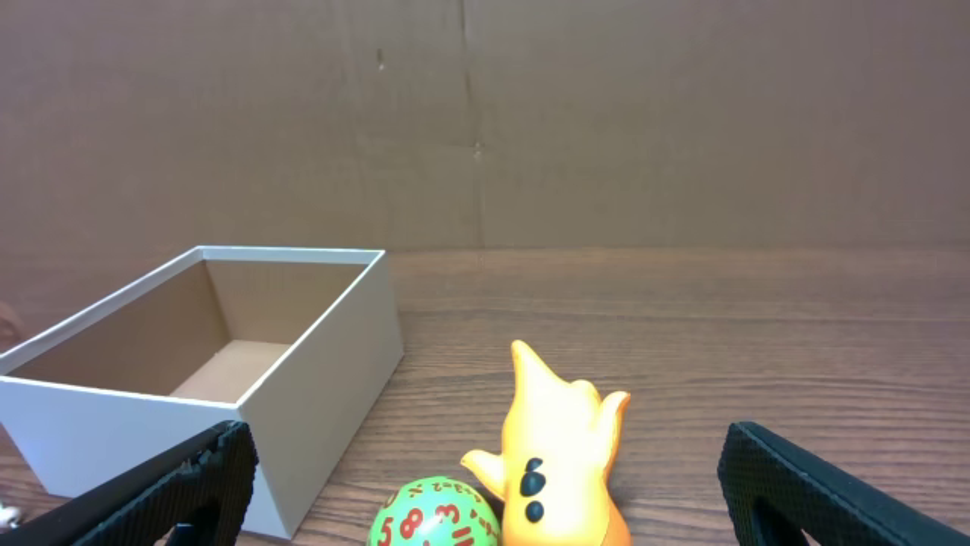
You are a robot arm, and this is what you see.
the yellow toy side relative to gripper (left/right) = Right
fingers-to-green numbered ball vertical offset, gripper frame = Down 0.12 m
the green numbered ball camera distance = 0.22 m
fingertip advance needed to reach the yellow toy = 0.10 m
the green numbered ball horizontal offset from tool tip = Left 0.02 m
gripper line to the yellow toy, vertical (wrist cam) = Down 0.12 m
